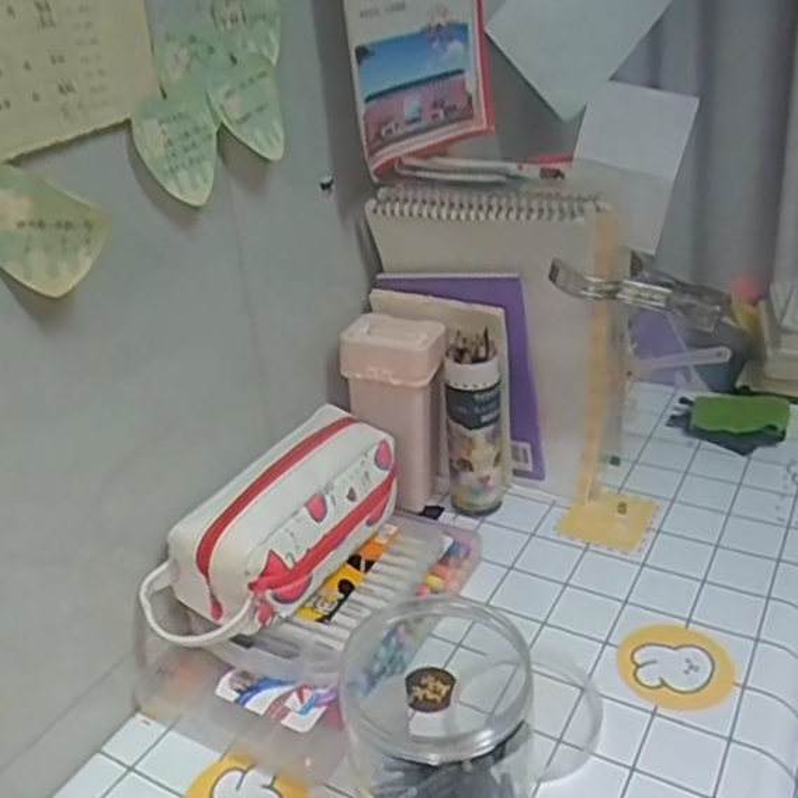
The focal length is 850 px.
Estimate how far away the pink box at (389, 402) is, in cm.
77.0
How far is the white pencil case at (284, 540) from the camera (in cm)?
62.7
